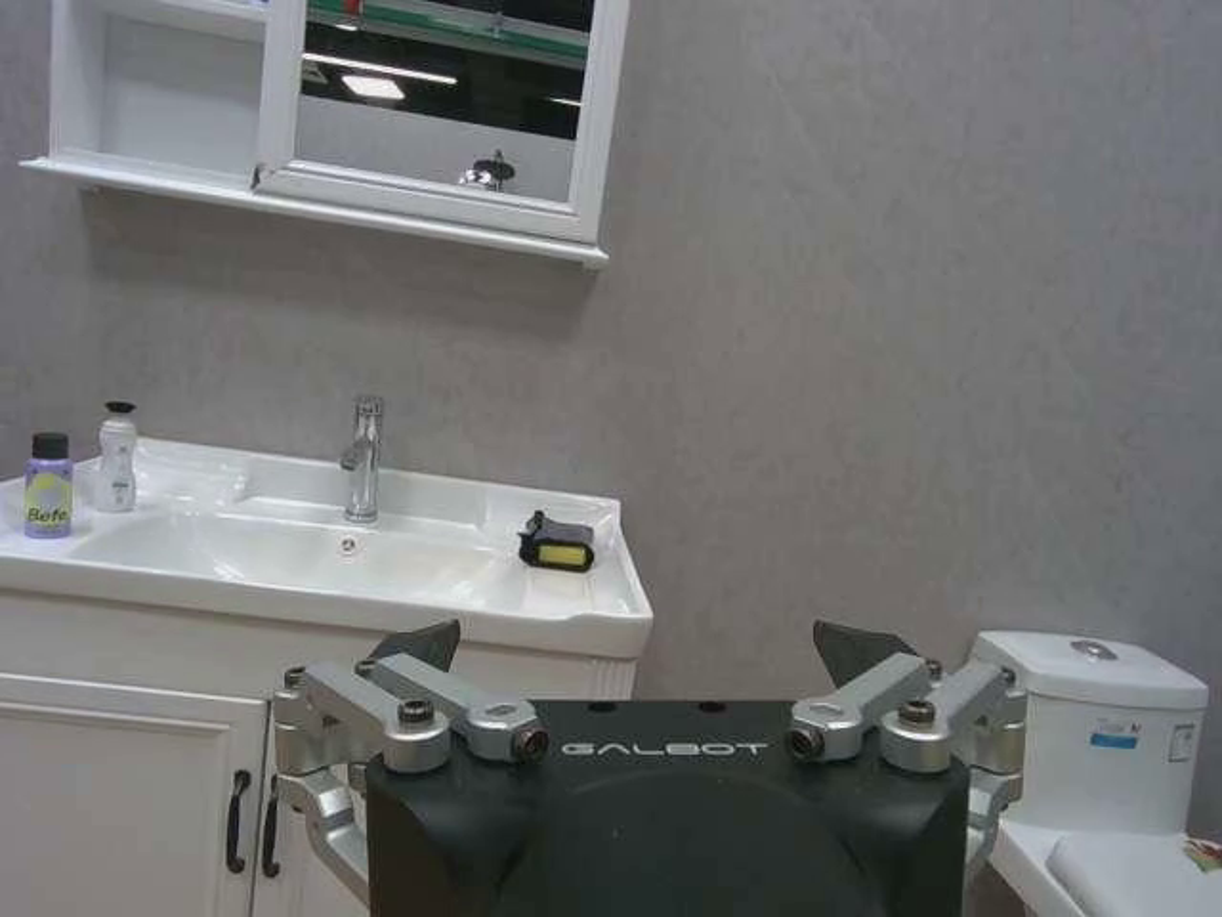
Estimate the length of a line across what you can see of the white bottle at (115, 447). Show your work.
Physical span ≈ 14.7 cm
Edges: (114, 511), (117, 402)
Apparent span = √((117 - 114)² + (511 - 402)²) = 109 px
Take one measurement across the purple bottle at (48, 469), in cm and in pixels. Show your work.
Physical span ≈ 12.1 cm
Edges: (48, 432), (48, 537)
Apparent span = 537 - 432 = 105 px
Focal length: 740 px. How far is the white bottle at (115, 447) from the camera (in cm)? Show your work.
Depth = focal length × physical span / apparent span = 740 × 14.7 / 109 = 99.8 cm
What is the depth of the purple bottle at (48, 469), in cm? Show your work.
Depth = focal length × physical span / apparent span = 740 × 12.1 / 105 = 85.3 cm
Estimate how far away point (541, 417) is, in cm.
117.5
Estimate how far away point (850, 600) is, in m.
1.27
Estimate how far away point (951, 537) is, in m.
1.26
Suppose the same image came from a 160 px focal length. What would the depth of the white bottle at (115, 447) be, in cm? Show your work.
Depth = focal length × physical span / apparent span = 160 × 14.7 / 109 = 21.6 cm
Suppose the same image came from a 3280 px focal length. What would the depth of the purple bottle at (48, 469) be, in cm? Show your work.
Depth = focal length × physical span / apparent span = 3280 × 12.1 / 105 = 378.0 cm
